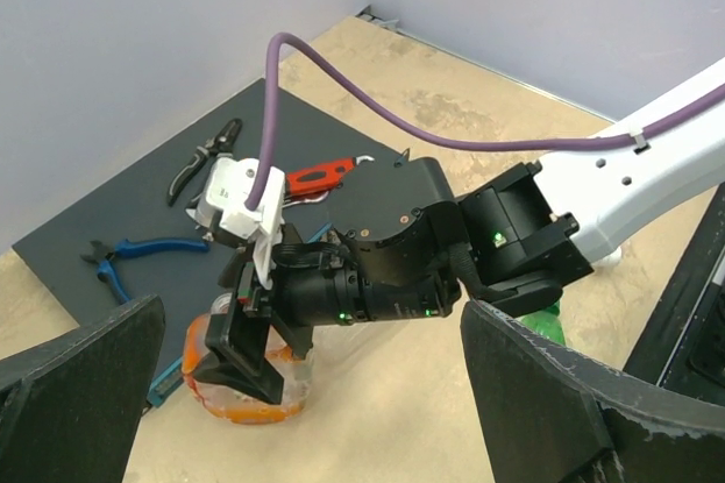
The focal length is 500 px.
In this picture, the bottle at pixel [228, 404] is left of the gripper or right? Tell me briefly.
Easy: left.

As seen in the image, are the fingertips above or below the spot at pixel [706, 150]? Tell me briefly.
The fingertips appear below the spot at pixel [706, 150] in the image.

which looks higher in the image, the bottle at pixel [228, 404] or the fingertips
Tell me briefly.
In the image, the fingertips appear higher than the bottle at pixel [228, 404].

